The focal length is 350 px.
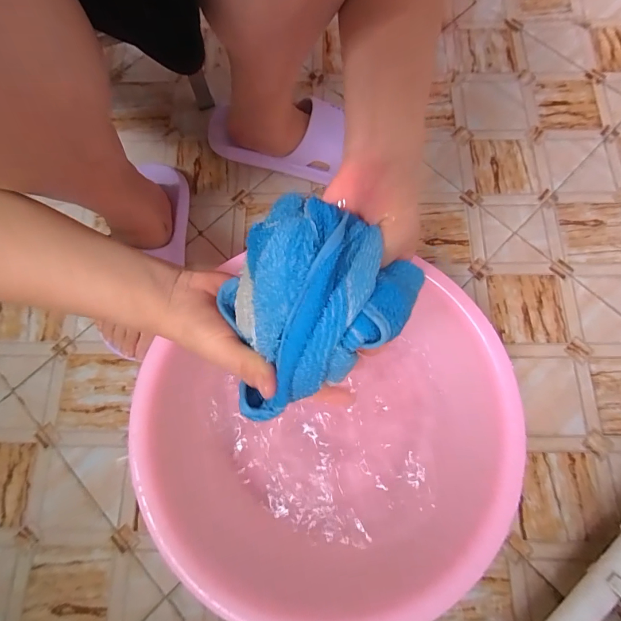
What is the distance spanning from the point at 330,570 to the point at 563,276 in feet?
1.428

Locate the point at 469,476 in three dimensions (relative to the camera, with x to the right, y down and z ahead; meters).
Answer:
(0.144, 0.150, 0.321)

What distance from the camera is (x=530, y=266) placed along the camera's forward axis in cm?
46.2

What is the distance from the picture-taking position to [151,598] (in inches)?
14.77

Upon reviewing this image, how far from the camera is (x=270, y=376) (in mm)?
205

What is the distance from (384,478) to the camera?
37.3 centimetres

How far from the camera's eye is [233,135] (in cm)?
48.2

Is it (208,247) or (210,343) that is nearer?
(210,343)

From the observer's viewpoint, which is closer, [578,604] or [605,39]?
[578,604]

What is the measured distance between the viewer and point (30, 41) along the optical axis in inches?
5.99

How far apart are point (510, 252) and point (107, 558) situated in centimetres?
59.9

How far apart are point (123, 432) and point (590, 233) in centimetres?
64.5

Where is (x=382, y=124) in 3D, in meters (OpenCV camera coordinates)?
(0.049, -0.125, 0.239)

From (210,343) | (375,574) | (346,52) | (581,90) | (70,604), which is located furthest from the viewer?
(581,90)

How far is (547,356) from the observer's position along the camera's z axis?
1.413 feet

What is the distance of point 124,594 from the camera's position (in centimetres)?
37.5

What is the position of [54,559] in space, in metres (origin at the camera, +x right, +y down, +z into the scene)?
(-0.278, 0.271, 0.386)

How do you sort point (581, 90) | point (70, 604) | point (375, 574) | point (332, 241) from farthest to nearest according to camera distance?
point (581, 90) > point (70, 604) > point (375, 574) > point (332, 241)

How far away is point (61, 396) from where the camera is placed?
42.9cm

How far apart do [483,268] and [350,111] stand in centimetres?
29.4

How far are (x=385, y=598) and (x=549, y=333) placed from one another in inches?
13.60

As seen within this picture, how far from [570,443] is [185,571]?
0.417m

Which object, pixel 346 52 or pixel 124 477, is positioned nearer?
pixel 346 52
